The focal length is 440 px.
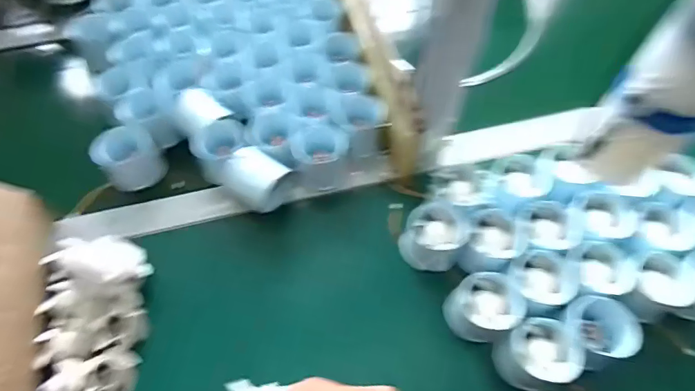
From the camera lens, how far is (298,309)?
0.544m

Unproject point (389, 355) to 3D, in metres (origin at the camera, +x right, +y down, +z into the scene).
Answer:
(0.056, 0.210, 0.576)

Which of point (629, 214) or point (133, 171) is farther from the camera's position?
point (133, 171)

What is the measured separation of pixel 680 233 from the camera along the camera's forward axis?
43.2 centimetres

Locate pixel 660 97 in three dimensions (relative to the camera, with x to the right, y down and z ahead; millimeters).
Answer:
(181, -57, 254)

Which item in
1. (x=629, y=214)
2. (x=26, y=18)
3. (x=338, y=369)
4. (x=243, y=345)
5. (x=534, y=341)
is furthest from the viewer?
(x=26, y=18)

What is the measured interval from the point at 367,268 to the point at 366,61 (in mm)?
264

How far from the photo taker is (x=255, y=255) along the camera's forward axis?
1.666ft

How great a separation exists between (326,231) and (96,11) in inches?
17.05

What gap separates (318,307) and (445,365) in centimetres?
18.3

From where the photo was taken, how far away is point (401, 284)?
0.593m

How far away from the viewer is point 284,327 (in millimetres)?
534

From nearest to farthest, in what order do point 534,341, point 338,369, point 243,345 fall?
point 534,341 → point 243,345 → point 338,369

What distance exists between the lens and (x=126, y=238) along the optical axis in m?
0.469

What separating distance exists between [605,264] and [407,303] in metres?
0.251

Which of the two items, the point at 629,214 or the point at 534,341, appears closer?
the point at 534,341

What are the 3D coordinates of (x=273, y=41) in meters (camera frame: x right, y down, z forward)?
(-0.095, -0.199, 0.566)

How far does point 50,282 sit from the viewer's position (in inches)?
16.95

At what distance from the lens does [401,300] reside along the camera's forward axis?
59.0 centimetres

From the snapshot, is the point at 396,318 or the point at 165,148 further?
the point at 396,318

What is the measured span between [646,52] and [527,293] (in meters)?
0.228

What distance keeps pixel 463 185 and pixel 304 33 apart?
290 mm

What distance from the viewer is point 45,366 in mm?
400
